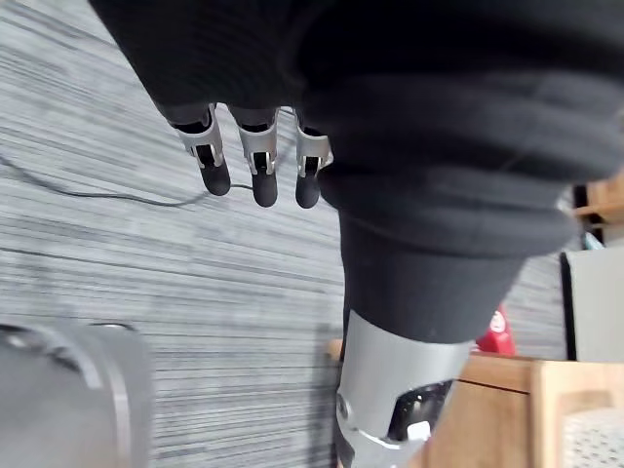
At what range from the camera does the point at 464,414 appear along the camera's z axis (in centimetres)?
41.1

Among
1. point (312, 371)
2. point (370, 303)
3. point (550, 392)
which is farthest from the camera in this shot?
point (312, 371)

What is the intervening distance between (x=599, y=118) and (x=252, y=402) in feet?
2.166

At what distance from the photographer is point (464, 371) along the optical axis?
422mm

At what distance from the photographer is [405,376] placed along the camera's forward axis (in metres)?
0.080

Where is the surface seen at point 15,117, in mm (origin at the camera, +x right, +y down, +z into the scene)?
(-463, -193, 437)

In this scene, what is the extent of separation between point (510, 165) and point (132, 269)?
0.568 meters

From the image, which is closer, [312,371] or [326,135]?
[326,135]

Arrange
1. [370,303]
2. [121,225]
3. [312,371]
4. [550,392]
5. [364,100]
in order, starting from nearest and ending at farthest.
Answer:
[364,100] < [370,303] < [550,392] < [121,225] < [312,371]

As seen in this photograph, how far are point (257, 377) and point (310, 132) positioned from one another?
1.887ft

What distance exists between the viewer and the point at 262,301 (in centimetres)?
62.4

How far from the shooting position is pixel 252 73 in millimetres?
68

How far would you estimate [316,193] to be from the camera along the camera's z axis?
7.22 inches

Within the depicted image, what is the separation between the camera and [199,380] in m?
0.534

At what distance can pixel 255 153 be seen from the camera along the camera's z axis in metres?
0.153

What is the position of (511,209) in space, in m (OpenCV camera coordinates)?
(0.036, -0.007, 0.055)

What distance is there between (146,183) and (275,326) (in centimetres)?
37.2

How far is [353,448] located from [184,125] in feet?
0.448

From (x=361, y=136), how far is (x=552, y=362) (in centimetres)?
42.9

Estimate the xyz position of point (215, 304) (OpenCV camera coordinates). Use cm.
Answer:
(-20.1, 11.6, 56.7)

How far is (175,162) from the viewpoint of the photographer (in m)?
0.560

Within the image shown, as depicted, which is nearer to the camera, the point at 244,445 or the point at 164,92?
the point at 164,92

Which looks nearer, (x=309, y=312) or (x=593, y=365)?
(x=593, y=365)
